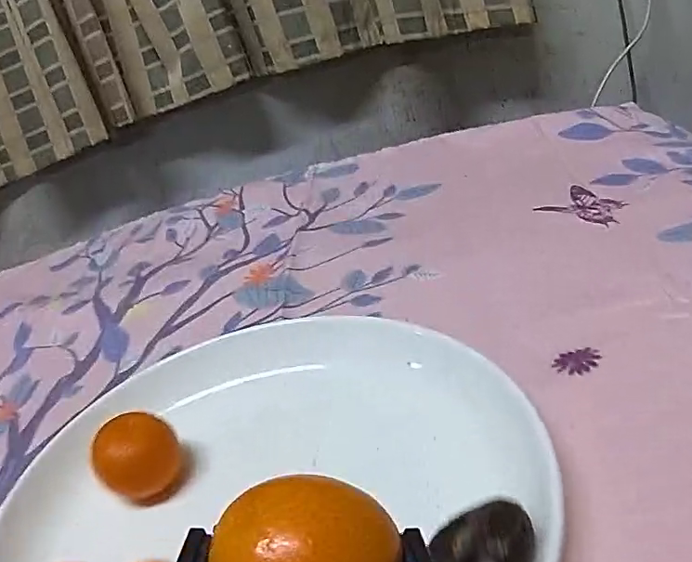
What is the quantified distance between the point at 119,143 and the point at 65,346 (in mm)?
755

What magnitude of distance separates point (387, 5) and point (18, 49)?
662 mm

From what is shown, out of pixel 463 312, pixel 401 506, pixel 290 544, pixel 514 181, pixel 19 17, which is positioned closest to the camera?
pixel 290 544

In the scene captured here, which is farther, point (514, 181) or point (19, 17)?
point (19, 17)

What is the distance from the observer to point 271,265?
45.5 cm

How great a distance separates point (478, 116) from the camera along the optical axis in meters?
1.050

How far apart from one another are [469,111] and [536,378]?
87.4 cm

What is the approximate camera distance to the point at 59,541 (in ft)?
0.780

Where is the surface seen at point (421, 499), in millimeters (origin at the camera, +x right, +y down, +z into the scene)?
(32, 88, 221)

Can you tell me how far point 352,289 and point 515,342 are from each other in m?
0.132

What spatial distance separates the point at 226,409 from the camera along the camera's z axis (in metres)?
0.299

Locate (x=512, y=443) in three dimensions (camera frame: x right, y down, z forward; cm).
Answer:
(6.6, 6.2, 21.3)

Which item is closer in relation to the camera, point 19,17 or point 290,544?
point 290,544

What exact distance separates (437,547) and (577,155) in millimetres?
440

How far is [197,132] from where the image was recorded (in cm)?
107.6

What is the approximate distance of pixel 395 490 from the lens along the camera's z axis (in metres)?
0.230

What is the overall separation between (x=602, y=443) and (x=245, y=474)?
0.546 ft

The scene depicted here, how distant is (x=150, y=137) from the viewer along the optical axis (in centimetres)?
107.5

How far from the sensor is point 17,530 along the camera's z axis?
228 mm

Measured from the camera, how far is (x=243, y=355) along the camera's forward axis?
0.316 meters

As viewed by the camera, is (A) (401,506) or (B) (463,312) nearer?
(A) (401,506)

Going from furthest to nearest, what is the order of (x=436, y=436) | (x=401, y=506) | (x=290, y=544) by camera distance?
(x=436, y=436) > (x=401, y=506) > (x=290, y=544)

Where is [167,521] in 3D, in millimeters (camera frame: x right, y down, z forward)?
(-85, 112, 244)
